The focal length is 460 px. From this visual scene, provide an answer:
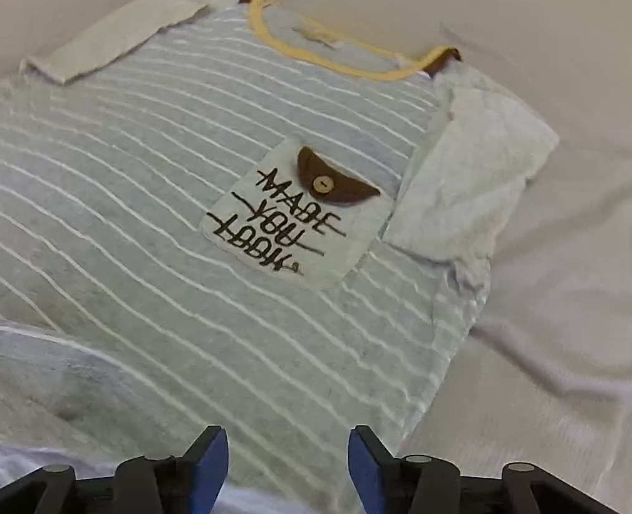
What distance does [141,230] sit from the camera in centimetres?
27.5

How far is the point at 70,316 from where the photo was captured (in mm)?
225

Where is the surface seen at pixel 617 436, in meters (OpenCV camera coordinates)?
(0.194, 0.103, 0.234)

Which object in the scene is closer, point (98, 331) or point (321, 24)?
point (98, 331)

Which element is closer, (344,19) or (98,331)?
(98,331)

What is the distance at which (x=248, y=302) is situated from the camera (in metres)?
0.251

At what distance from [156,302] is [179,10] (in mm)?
374

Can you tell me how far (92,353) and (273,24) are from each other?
38.3 centimetres

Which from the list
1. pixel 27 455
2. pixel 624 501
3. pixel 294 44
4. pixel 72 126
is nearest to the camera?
pixel 27 455

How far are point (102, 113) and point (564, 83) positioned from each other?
0.466m

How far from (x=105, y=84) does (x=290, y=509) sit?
37.9cm

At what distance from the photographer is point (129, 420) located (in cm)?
19.2

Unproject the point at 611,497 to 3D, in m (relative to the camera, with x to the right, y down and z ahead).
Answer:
(0.182, 0.134, 0.211)

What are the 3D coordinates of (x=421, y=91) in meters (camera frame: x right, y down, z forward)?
(0.096, -0.151, 0.396)

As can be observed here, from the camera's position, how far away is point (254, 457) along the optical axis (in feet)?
0.627

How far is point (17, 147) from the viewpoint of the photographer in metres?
0.311

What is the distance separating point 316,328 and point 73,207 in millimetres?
176

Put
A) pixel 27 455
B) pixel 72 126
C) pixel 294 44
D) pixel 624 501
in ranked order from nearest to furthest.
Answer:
pixel 27 455
pixel 624 501
pixel 72 126
pixel 294 44

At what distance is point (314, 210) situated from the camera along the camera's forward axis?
309 mm

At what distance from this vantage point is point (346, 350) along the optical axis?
24.1cm

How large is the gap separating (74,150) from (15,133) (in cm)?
7.4

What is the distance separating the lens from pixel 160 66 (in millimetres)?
393

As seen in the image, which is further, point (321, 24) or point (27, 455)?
point (321, 24)
